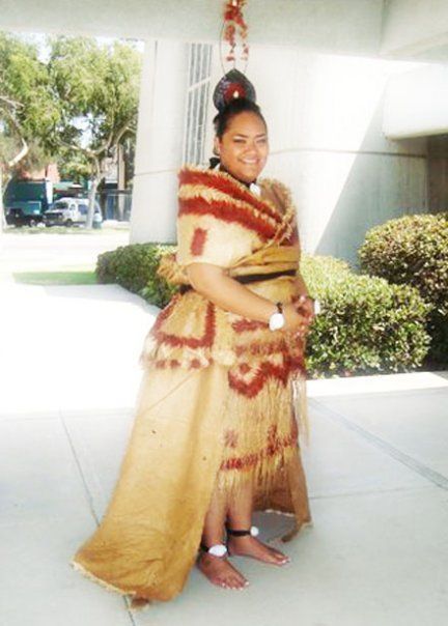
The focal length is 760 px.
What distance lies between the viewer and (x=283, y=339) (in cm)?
313

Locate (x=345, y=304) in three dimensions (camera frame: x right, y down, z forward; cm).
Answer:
(113, -8, 699)

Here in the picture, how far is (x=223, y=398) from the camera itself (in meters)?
2.97

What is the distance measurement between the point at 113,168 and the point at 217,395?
212 ft

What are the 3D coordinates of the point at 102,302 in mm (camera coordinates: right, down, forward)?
(-1919, -172, 11898)

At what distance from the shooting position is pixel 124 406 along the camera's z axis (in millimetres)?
5895

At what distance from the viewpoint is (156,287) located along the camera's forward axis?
11352 mm

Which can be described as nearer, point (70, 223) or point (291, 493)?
point (291, 493)

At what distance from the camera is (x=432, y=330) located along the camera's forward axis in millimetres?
7754

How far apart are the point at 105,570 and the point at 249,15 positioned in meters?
4.78

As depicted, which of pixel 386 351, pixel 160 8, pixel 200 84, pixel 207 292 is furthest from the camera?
pixel 200 84

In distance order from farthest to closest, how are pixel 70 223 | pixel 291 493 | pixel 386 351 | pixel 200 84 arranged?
pixel 70 223, pixel 200 84, pixel 386 351, pixel 291 493

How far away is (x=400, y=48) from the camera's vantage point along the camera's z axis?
21.1 feet

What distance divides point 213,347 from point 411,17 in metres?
4.45

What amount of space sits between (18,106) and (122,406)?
33.6 metres

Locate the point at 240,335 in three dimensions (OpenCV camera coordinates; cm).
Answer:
(6, 9, 300)

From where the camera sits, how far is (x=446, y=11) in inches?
231

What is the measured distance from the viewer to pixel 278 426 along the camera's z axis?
10.4 ft

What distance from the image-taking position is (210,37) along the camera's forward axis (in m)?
6.27

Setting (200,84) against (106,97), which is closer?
(200,84)

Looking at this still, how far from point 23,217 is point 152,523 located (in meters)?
45.7

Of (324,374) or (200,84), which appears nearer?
(324,374)

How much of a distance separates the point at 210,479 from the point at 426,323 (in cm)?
517
